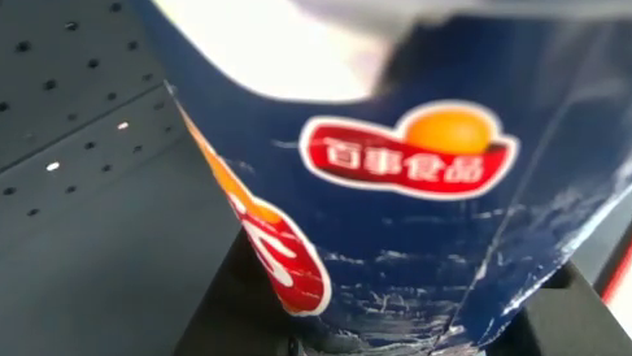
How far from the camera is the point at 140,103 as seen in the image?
302 millimetres

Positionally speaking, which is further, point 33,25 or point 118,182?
point 118,182

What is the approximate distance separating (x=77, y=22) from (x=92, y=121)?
65 millimetres

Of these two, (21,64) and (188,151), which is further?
(188,151)

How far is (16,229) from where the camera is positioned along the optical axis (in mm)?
285

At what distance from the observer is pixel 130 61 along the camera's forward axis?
11.08 inches

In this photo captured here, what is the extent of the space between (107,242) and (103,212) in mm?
24

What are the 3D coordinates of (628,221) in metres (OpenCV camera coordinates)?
(0.238, 0.033, 0.301)

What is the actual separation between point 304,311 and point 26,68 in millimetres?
247

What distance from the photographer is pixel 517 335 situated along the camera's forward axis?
0.232ft

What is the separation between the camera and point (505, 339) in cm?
7.5

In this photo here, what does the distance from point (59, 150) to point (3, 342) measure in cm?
11.8

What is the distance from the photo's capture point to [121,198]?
31.5 centimetres

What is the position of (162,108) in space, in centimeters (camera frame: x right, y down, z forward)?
(-11.0, -5.0, 31.6)

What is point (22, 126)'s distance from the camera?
0.843 ft

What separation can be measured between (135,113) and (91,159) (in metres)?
0.04

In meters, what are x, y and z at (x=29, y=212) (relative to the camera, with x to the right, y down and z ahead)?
(-0.185, 0.022, 0.287)

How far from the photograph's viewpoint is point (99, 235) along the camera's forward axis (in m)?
0.30

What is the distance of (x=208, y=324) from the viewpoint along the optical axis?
7.3 cm

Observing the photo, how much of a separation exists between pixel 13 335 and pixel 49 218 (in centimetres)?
7.5
